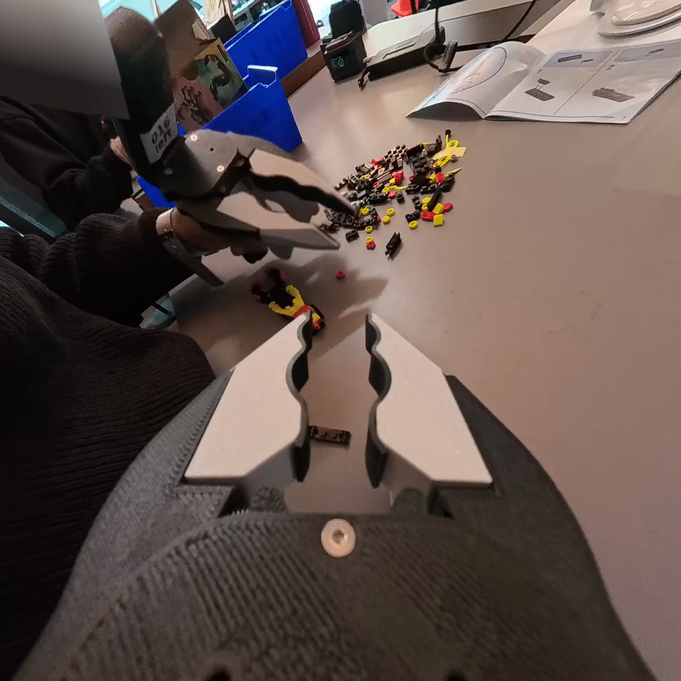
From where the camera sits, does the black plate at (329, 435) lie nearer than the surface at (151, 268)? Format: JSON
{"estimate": true}
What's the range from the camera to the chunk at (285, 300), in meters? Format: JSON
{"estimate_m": 0.275}
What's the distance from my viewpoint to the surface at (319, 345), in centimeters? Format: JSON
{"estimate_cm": 25.1}
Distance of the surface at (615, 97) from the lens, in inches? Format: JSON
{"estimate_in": 9.9}
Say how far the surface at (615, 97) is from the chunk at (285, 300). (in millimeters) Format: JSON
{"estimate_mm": 345}
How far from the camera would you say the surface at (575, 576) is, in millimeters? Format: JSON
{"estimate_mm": 49}
